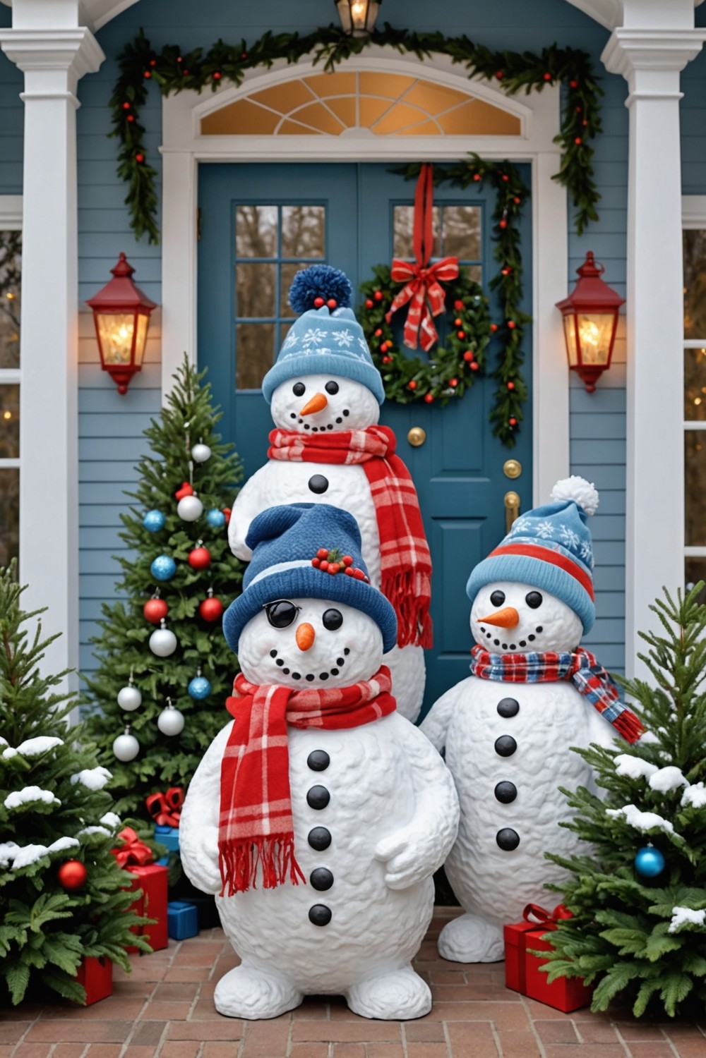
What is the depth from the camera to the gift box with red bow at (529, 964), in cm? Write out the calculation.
Opposite edges: (561, 904), (561, 1011)
Physical size across the view ≈ 32.1 cm
Size in pixels = 1011 - 904 = 107 px
Focal length ≈ 1190 px
Depth = focal length × physical size / size in pixels = 1190 × 32.1 / 107 = 357.0 cm
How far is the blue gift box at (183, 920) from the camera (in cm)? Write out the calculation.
Opposite edges: (181, 901), (181, 940)
Physical size across the view ≈ 13.8 cm
Size in pixels = 940 - 901 = 39 px
Depth = focal length × physical size / size in pixels = 1190 × 13.8 / 39 = 421.1 cm
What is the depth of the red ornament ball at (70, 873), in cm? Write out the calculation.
Opposite edges: (72, 859), (72, 890)
Physical size across the view ≈ 9.0 cm
Size in pixels = 890 - 859 = 31 px
Depth = focal length × physical size / size in pixels = 1190 × 9.0 / 31 = 345.5 cm
